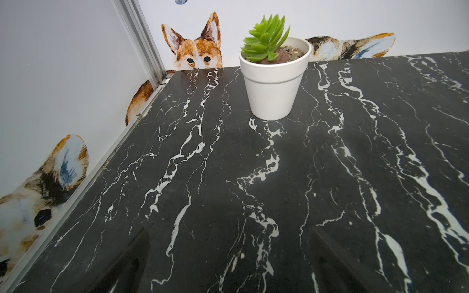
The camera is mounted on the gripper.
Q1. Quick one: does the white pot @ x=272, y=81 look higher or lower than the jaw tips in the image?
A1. higher

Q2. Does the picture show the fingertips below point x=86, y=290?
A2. no

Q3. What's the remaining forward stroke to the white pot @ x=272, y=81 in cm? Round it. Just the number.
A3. 15

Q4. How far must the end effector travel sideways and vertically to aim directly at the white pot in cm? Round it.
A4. right 5 / up 6

